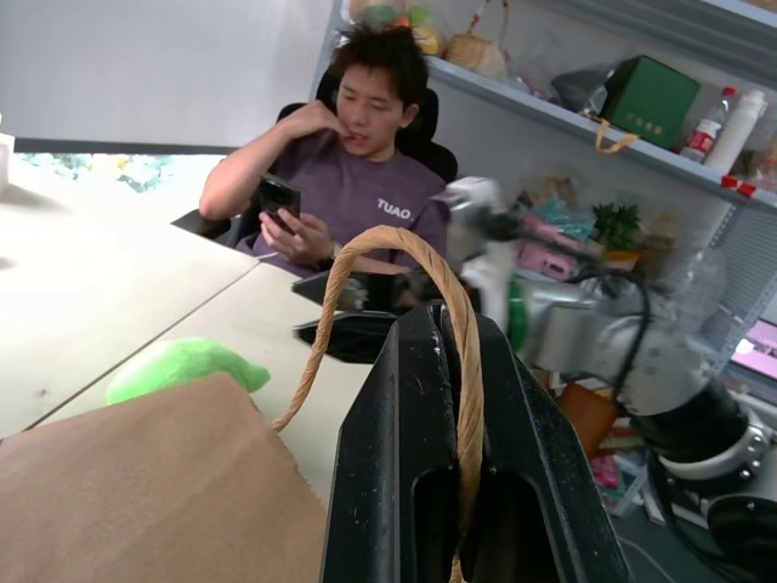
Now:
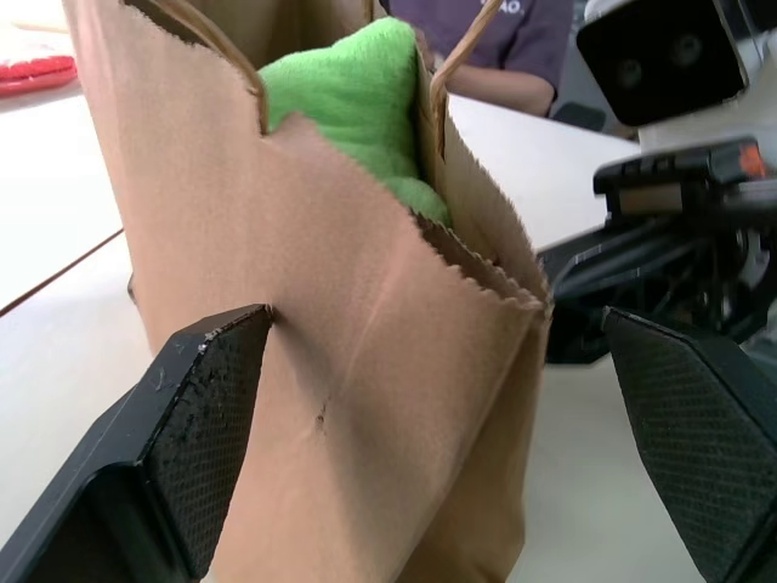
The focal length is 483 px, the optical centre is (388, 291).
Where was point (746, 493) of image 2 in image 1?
on the gripper
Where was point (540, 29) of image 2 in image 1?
[426, 236]
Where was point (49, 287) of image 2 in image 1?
out of view
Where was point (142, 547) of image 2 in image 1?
on the gripper
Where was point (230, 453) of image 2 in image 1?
on the gripper
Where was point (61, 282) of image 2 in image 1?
out of view
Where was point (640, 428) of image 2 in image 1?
on the gripper
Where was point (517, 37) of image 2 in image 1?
hidden
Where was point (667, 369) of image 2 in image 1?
on the gripper
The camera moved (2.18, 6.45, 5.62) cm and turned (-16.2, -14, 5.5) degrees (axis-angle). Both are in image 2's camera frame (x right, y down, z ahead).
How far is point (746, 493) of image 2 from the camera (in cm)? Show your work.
In image 1: it moves with the camera, so can't triangulate
Depth ≈ 6.1 cm
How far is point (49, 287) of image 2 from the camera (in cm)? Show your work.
In image 1: out of view, so can't triangulate
Depth ≈ 23.6 cm
